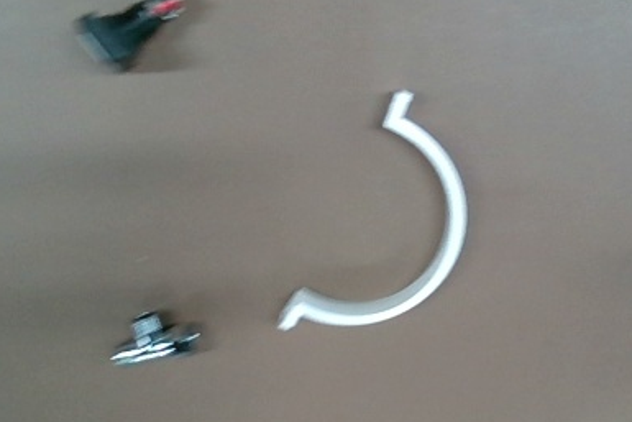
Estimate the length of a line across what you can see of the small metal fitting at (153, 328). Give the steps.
Physical size ≈ 3.8 cm
Edge pixels: (150, 312), (159, 359)
Apparent size = √((159 - 150)² + (359 - 312)²) = 48 px
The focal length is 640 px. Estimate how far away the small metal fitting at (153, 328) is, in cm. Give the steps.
Distance from the camera = focal length × physical size / apparent size = 640 × 3.8 / 48 = 50.7 cm
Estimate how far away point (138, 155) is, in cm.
45.5
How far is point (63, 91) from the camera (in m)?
0.44
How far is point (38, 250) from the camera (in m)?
0.47
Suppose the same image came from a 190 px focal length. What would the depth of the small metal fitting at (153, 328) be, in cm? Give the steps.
Distance from the camera = focal length × physical size / apparent size = 190 × 3.8 / 48 = 15.0 cm
